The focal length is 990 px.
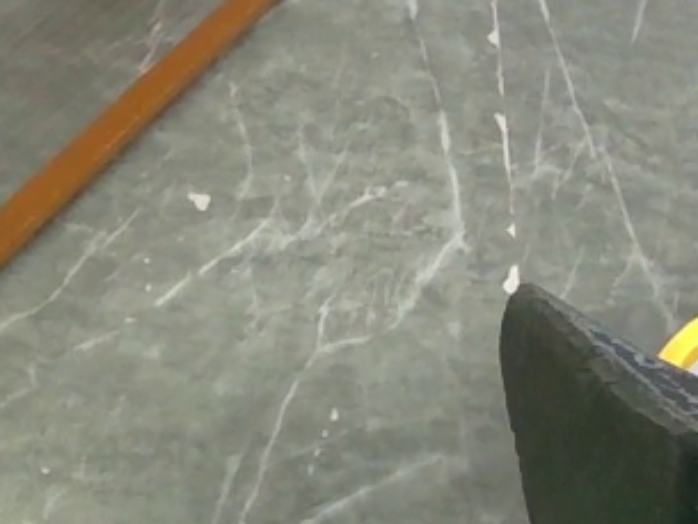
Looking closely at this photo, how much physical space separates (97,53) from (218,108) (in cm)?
7.9

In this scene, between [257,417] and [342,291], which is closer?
[257,417]

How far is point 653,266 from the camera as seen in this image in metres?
0.59

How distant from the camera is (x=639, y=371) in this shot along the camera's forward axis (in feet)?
0.35

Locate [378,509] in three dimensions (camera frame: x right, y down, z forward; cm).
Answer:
(1.2, 11.2, 46.7)

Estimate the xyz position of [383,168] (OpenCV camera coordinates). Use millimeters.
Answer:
(19, -55, 578)

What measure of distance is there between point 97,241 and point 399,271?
0.532 ft

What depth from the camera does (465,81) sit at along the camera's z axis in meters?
0.64

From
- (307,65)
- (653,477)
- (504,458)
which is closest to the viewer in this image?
(653,477)

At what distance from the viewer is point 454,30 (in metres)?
0.66

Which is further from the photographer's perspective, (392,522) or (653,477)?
(392,522)

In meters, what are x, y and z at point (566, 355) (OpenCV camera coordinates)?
(0.025, 0.011, 0.119)

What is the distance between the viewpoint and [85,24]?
573 mm

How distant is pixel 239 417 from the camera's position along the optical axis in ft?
1.54

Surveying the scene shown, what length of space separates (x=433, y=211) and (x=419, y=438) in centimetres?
14.0

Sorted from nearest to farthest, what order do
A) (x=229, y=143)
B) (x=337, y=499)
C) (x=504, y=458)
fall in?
(x=337, y=499) → (x=504, y=458) → (x=229, y=143)

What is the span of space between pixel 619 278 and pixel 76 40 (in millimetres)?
344

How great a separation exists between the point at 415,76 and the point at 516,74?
73mm

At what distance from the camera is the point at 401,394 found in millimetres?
501

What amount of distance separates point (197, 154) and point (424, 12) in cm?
20.8

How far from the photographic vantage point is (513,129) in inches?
24.60

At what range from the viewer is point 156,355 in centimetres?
47.5

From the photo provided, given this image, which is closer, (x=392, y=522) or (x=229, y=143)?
(x=392, y=522)
